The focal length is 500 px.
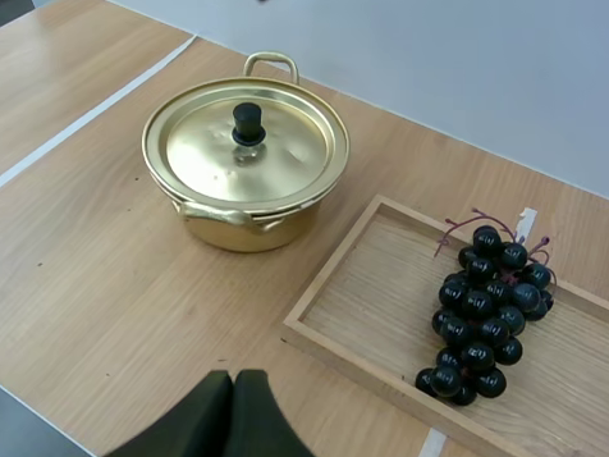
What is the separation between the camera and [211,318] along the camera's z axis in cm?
38.7

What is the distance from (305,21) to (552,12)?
24.6 centimetres

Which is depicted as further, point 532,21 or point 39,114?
point 39,114

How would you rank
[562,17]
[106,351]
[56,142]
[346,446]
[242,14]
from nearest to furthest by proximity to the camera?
[346,446], [106,351], [562,17], [56,142], [242,14]

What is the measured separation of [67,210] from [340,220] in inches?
9.88

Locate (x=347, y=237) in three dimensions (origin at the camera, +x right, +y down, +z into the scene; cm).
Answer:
(3.6, 0.8, 41.8)

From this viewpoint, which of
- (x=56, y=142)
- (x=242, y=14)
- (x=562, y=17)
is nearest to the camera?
(x=562, y=17)

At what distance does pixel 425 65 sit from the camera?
0.515m

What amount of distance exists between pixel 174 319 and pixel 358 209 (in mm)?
199

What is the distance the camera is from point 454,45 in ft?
1.591

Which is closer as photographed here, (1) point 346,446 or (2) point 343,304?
(1) point 346,446

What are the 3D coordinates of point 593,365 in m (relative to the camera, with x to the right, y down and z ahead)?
(0.219, 0.104, 0.373)

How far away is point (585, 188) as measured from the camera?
0.510m

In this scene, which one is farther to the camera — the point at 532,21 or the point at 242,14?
the point at 242,14

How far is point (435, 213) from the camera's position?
0.476 meters

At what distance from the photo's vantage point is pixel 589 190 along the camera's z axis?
20.02 inches

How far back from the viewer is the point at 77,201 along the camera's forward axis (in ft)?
1.494

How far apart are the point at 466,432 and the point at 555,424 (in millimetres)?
71

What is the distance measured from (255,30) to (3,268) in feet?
1.250

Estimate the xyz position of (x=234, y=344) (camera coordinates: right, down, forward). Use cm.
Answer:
(-5.3, 8.9, 37.3)

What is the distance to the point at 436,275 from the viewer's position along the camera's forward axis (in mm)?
417

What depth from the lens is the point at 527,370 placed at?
36.7cm

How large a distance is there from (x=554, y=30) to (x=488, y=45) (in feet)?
0.186
